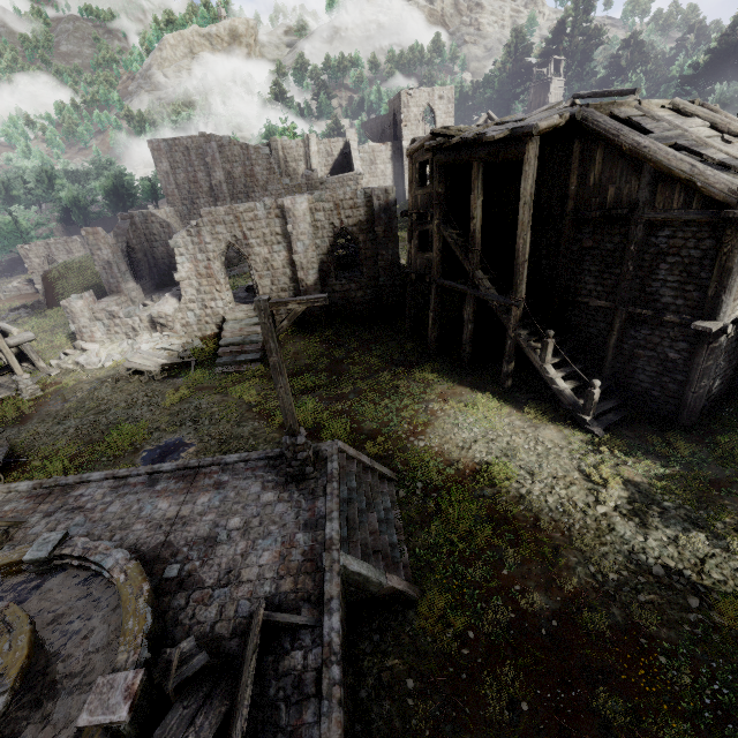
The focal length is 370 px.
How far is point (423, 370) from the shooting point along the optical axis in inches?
691

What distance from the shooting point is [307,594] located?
6.96 metres

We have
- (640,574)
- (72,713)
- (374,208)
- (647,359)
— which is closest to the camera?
(72,713)

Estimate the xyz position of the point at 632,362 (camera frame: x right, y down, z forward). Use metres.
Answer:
(9.07, -0.22, 12.70)

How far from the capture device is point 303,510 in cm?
878

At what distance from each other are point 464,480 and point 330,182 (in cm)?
3617

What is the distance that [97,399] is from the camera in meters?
18.2

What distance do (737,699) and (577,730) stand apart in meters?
2.89

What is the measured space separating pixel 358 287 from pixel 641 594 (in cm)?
1957

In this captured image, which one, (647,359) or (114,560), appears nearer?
(114,560)

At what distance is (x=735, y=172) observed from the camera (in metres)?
10.1

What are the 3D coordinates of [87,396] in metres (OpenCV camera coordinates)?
(-14.23, 1.37, 18.62)

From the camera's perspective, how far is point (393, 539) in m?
9.30

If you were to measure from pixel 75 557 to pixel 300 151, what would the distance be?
48.3m

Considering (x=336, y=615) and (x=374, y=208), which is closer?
(x=336, y=615)

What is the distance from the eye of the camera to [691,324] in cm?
1038

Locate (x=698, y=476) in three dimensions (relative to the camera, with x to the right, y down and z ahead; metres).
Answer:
(9.05, 2.96, 10.14)

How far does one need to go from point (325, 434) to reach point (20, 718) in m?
9.36

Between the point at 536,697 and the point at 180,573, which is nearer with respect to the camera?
the point at 536,697

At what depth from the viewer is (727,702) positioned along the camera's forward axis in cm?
620

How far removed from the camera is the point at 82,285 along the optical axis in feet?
101

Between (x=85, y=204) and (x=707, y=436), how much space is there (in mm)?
87187

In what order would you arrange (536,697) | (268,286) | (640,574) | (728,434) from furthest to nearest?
(268,286)
(728,434)
(640,574)
(536,697)
